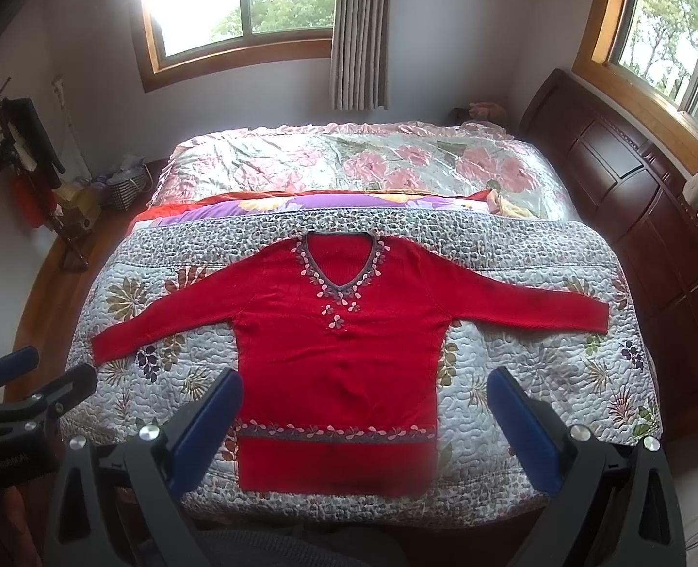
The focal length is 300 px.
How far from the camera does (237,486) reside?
459 mm

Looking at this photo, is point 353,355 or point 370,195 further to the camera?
point 370,195

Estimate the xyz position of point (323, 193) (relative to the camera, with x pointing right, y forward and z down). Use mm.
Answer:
(-103, 1124, -353)

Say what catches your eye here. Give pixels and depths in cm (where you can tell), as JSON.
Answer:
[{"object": "purple sheet", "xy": [275, 206], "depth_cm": 78.3}, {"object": "pink flowered bedspread", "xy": [364, 161], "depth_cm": 128.2}, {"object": "dark wooden headboard", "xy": [655, 224]}, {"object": "window", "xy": [679, 54]}]

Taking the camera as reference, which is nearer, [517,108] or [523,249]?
[523,249]

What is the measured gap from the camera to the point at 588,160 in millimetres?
954

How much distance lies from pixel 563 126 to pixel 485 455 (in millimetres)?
1564

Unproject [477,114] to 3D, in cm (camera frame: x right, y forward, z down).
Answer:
(84.5, 162.6, -114.4)

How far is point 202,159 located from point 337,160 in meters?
0.700

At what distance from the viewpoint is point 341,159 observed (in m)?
1.294

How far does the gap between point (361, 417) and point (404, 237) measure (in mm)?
417

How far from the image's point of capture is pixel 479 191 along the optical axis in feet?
3.655

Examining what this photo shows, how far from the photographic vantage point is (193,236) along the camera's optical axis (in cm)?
74.9

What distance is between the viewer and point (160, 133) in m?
1.777

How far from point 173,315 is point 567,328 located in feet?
3.087

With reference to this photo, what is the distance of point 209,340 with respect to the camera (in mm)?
604

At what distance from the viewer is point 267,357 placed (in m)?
0.581

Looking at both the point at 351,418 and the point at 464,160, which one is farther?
the point at 464,160
